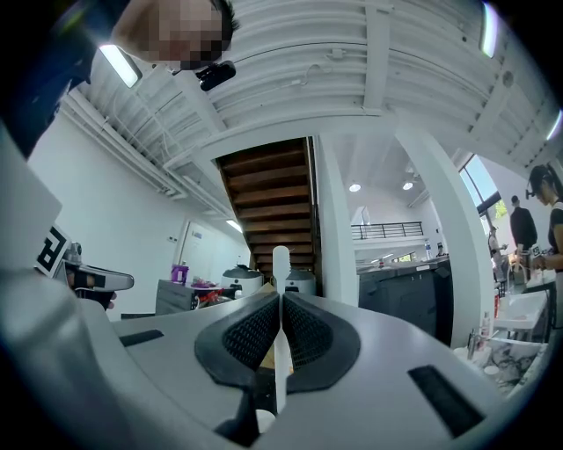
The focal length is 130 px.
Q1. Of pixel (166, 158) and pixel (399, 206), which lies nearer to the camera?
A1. Pixel (166, 158).

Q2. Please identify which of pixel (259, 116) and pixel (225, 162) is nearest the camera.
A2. Pixel (259, 116).

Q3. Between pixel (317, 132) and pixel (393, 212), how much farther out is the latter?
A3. Roughly 4.33 metres.

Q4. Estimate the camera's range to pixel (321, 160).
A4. Roughly 1.25 metres.

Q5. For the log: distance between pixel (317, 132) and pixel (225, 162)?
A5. Roughly 1.27 metres.

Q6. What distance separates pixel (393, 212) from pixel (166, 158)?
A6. Roughly 8.34 metres.

